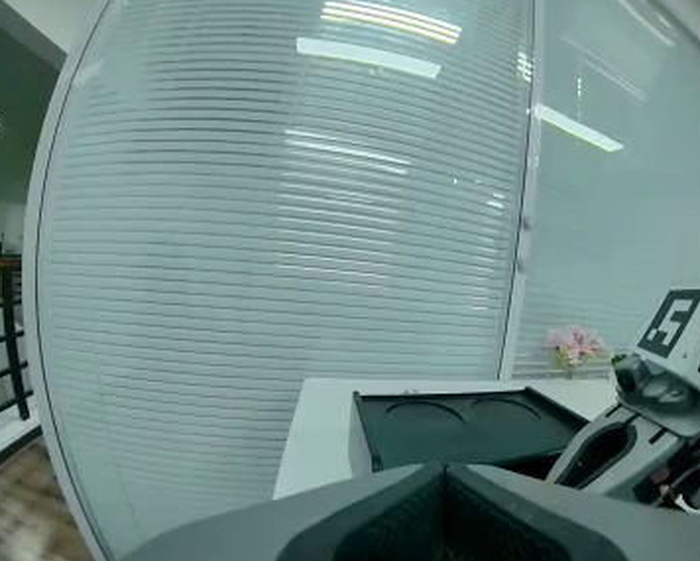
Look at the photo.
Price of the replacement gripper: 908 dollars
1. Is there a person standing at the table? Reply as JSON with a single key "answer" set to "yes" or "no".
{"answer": "no"}
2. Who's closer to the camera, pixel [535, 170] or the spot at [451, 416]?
spot at [451, 416]
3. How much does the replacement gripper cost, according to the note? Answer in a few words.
908 dollars
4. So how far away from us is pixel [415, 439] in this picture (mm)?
239
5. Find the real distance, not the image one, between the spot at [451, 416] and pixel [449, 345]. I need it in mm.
327
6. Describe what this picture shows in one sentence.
A gripper's view shows a white table with a dark tray-like object, pink flowers and part of a robotic device, in front of glass panels with horizontal blinds.
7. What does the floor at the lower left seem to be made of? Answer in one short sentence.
It seems to be made of wood or a wood-look material.
